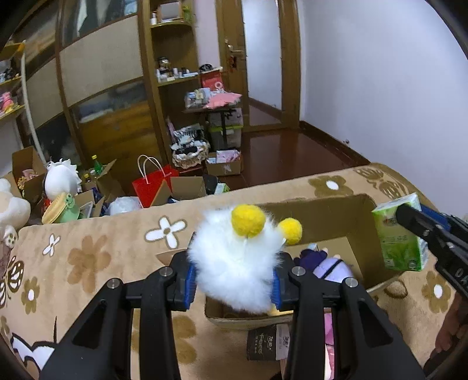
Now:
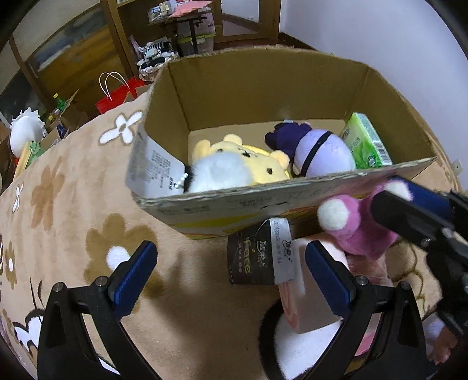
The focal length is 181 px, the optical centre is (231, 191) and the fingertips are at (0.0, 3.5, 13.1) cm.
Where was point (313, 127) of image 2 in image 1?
[328, 253]
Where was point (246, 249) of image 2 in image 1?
[260, 339]
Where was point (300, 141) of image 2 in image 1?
[316, 268]
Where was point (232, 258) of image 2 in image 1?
[251, 344]
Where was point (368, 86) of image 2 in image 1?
[366, 210]
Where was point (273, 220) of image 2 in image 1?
[279, 325]
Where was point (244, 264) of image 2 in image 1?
[258, 348]
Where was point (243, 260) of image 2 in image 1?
[257, 346]
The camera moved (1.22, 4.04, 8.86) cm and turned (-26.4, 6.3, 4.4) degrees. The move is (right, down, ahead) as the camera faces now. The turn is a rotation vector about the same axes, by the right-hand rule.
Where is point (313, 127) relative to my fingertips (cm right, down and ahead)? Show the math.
In image 1: (328, 253)
Lens distortion: too large to triangulate
Depth ≈ 22.2 cm
Right of the camera ≈ 11.4 cm
Down from the camera ≈ -8.9 cm
From the fingertips = (right, down, depth) - fingertips = (11.4, -8.9, 22.2) - (0.0, 3.5, 13.1) = (11.4, -12.4, 9.1) cm
Would closing now pinch that exact spot? no
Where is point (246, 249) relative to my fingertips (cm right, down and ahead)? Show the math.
In image 1: (260, 339)
Lens distortion: too large to triangulate
Depth ≈ 13.3 cm
Right of the camera ≈ 1.2 cm
Down from the camera ≈ 4.5 cm
From the fingertips = (right, down, depth) - fingertips = (1.2, 4.5, 13.3) - (0.0, 3.5, 13.1) = (1.2, 1.0, 0.2) cm
Would closing now pinch that exact spot? yes
